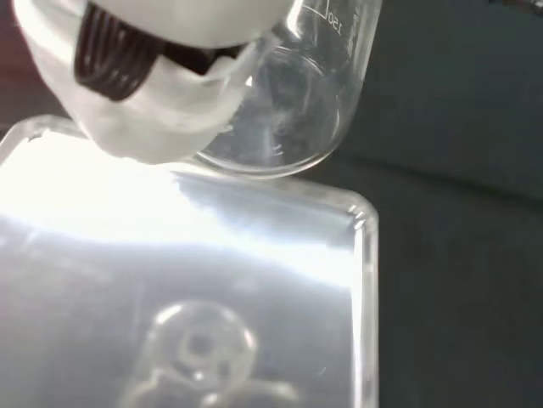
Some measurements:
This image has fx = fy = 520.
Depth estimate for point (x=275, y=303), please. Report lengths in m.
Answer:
0.303 m
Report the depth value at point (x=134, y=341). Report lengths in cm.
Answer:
27.1 cm
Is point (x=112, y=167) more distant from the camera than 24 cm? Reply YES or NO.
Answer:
YES
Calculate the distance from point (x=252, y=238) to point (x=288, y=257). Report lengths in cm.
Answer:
2.6 cm
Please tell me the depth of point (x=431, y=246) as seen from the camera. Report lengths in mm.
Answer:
358 mm
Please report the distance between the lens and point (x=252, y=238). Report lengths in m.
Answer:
0.330 m
